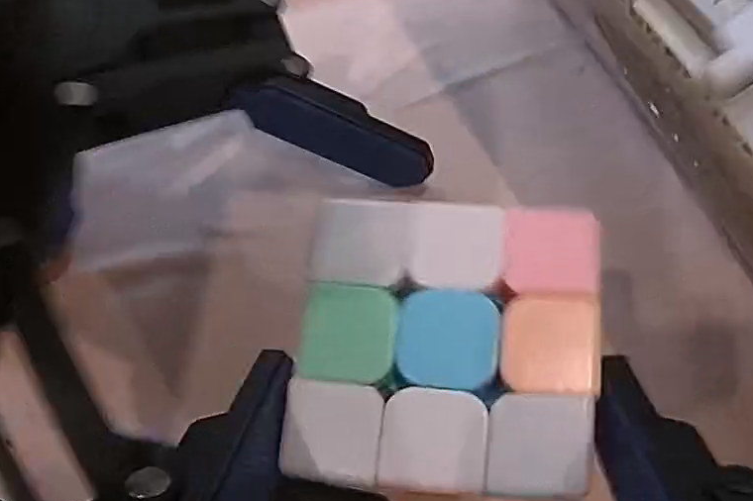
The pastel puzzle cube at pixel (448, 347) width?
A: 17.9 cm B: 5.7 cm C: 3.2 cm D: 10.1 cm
B

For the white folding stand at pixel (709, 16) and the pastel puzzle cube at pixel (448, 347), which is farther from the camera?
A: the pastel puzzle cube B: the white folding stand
B

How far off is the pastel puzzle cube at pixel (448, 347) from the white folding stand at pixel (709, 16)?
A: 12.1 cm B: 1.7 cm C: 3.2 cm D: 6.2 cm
A

